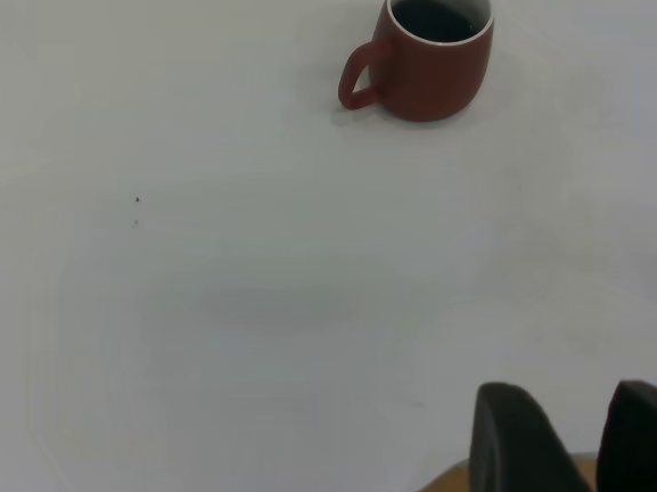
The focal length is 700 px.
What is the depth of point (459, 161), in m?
0.564
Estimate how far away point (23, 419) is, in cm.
47.5
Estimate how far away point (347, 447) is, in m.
0.463
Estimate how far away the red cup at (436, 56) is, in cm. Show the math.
Physical size ≈ 10.8 cm
Edge pixels: (350, 56), (489, 56)
Size in pixels = 489 - 350 = 139 px
Distance from the camera = focal length * physical size / size in pixels = 700 * 10.8 / 139 = 54.4 cm
